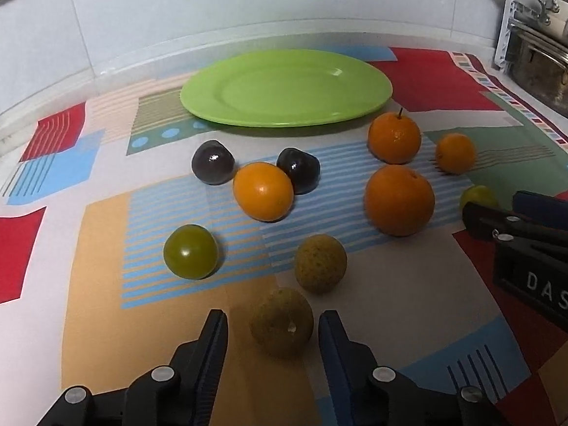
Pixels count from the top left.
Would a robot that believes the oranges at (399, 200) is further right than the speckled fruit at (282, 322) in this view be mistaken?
no
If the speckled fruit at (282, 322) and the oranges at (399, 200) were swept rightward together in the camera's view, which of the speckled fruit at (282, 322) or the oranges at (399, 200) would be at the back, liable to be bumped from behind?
the speckled fruit
